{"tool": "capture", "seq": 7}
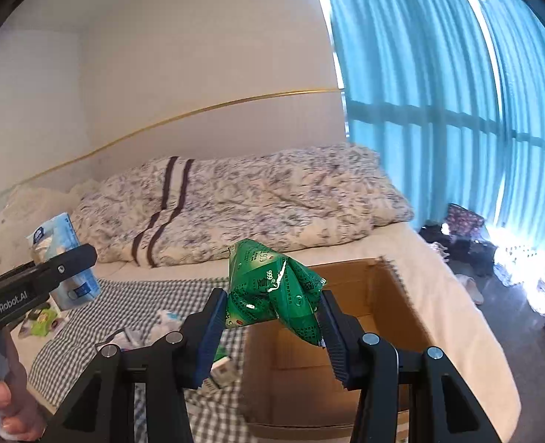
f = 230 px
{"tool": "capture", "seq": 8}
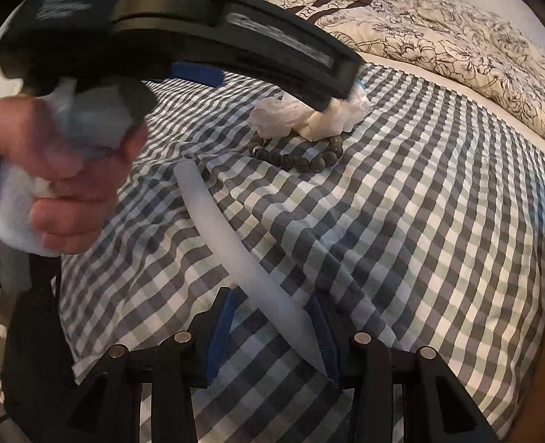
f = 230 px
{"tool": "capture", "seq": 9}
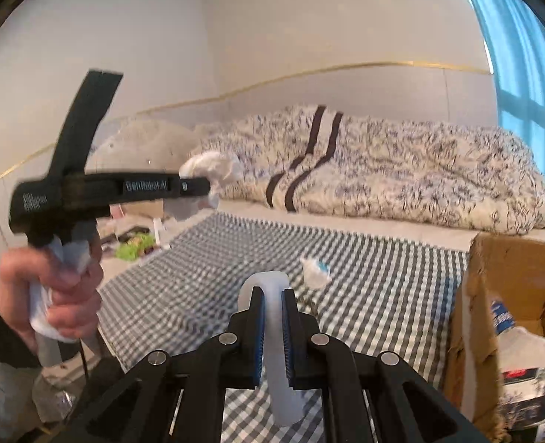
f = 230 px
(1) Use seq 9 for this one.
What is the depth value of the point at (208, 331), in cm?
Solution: 35cm
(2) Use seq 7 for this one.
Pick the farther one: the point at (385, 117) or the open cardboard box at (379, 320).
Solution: The point at (385, 117)
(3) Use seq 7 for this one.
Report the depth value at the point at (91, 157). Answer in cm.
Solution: 149cm
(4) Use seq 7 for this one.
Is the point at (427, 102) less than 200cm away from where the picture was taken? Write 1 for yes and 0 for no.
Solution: 1
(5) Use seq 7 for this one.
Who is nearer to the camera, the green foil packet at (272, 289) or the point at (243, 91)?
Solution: The green foil packet at (272, 289)
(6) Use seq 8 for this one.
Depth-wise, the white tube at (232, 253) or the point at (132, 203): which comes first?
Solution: The white tube at (232, 253)
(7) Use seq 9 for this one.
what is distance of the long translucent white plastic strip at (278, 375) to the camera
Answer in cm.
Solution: 11cm
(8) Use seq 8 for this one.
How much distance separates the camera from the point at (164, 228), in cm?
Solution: 15cm
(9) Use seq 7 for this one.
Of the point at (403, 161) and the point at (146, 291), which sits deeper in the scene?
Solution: The point at (403, 161)
